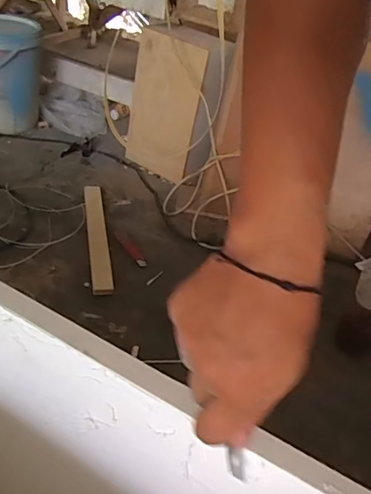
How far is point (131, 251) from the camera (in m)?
1.336
